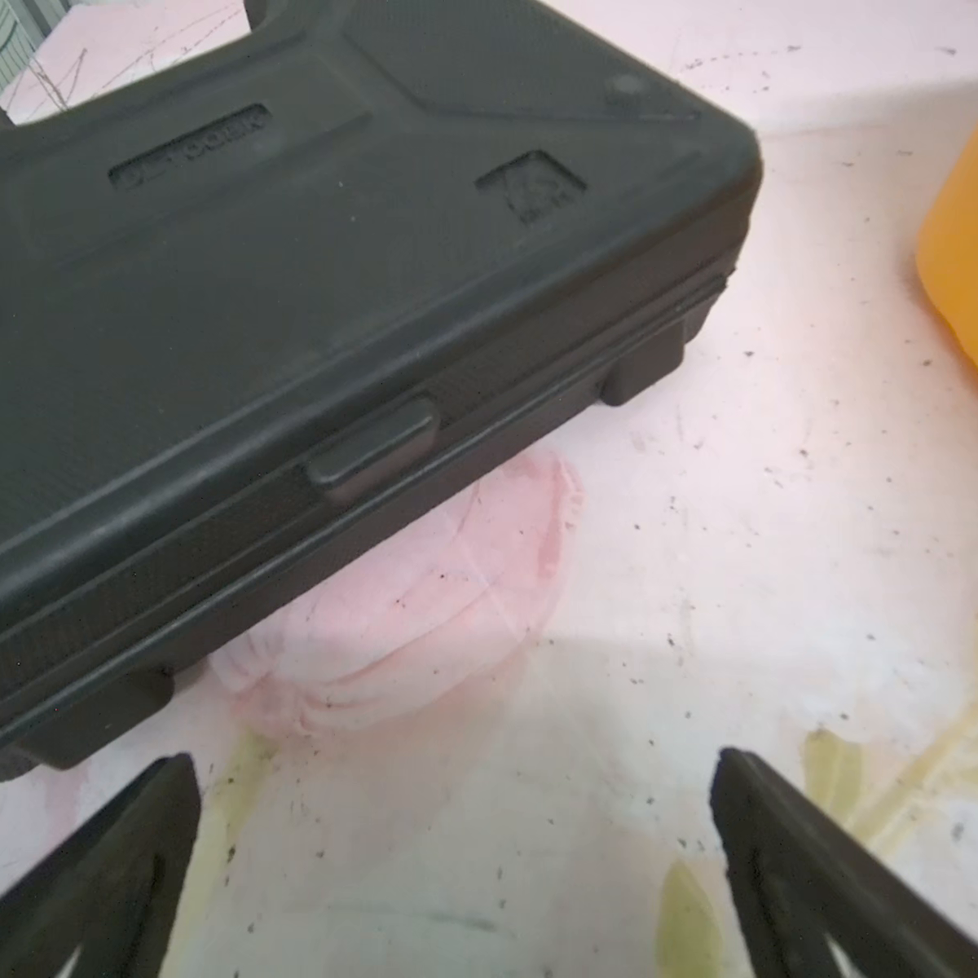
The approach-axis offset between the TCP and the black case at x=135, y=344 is 0.047 m.
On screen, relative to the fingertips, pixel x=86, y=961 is lower.
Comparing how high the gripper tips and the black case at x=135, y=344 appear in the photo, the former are lower.
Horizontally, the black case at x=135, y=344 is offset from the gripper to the left.
